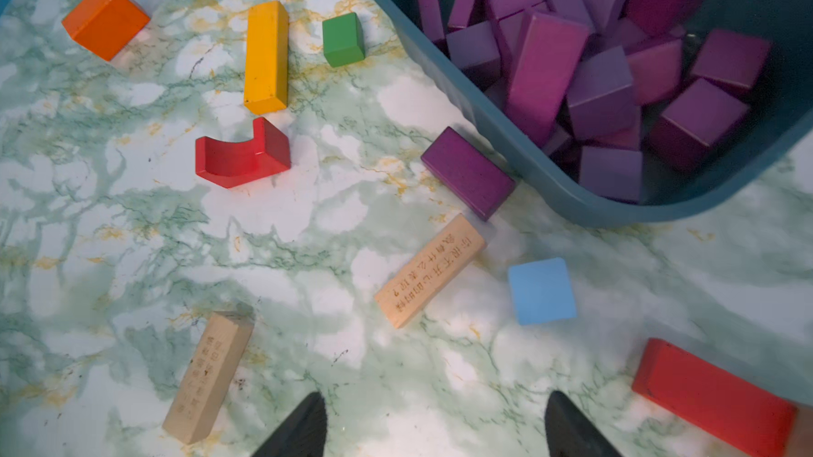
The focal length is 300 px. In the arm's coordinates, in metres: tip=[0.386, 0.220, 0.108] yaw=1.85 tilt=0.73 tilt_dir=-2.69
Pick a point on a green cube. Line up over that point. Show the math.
Green cube: pixel (343, 38)
Going straight down, the gripper lands at: (452, 365)
Gap right in the picture ~ -0.081 m
Gap up in the picture ~ 0.221 m
Picture right, in the arm's axes = (cos(yaw), sin(yaw)) = (cos(1.85), sin(1.85)) = (-0.276, 0.961)
Picture up, in the arm's axes = (-sin(yaw), cos(yaw)) = (-0.961, -0.276)
Move = gap right * picture right + gap up * picture up = -0.081 * (-0.276, 0.961) + 0.221 * (-0.961, -0.276) = (-0.190, -0.139) m
Goal = tip + move = (0.386, 0.220) + (-0.190, -0.139) = (0.196, 0.081) m
Length of the move = sqrt((-0.190)**2 + (-0.139)**2) = 0.235 m
Already lined up (within 0.02 m)? 0.235 >= 0.02, so no
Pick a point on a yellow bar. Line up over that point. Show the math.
Yellow bar: pixel (265, 58)
Going straight down, the gripper lands at: (452, 365)
Gap right in the picture ~ -0.147 m
Gap up in the picture ~ 0.215 m
Picture right, in the arm's axes = (cos(yaw), sin(yaw)) = (cos(1.85), sin(1.85)) = (-0.276, 0.961)
Picture up, in the arm's axes = (-sin(yaw), cos(yaw)) = (-0.961, -0.276)
Move = gap right * picture right + gap up * picture up = -0.147 * (-0.276, 0.961) + 0.215 * (-0.961, -0.276) = (-0.166, -0.201) m
Goal = tip + move = (0.386, 0.220) + (-0.166, -0.201) = (0.220, 0.019) m
Length of the move = sqrt((-0.166)**2 + (-0.201)**2) = 0.261 m
Already lined up (within 0.02 m)? 0.261 >= 0.02, so no
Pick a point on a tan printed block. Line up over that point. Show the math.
Tan printed block: pixel (429, 271)
Going straight down, the gripper lands at: (452, 365)
Gap right in the picture ~ -0.012 m
Gap up in the picture ~ 0.052 m
Picture right, in the arm's axes = (cos(yaw), sin(yaw)) = (cos(1.85), sin(1.85)) = (-0.276, 0.961)
Picture up, in the arm's axes = (-sin(yaw), cos(yaw)) = (-0.961, -0.276)
Move = gap right * picture right + gap up * picture up = -0.012 * (-0.276, 0.961) + 0.052 * (-0.961, -0.276) = (-0.047, -0.026) m
Goal = tip + move = (0.386, 0.220) + (-0.047, -0.026) = (0.339, 0.194) m
Length of the move = sqrt((-0.047)**2 + (-0.026)**2) = 0.054 m
Already lined up (within 0.02 m)? 0.054 >= 0.02, so no
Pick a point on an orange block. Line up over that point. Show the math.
Orange block: pixel (105, 19)
Going straight down, the gripper lands at: (452, 365)
Gap right in the picture ~ -0.314 m
Gap up in the picture ~ 0.271 m
Picture right, in the arm's axes = (cos(yaw), sin(yaw)) = (cos(1.85), sin(1.85)) = (-0.276, 0.961)
Picture up, in the arm's axes = (-sin(yaw), cos(yaw)) = (-0.961, -0.276)
Move = gap right * picture right + gap up * picture up = -0.314 * (-0.276, 0.961) + 0.271 * (-0.961, -0.276) = (-0.174, -0.377) m
Goal = tip + move = (0.386, 0.220) + (-0.174, -0.377) = (0.212, -0.157) m
Length of the move = sqrt((-0.174)**2 + (-0.377)**2) = 0.415 m
Already lined up (within 0.02 m)? 0.415 >= 0.02, so no
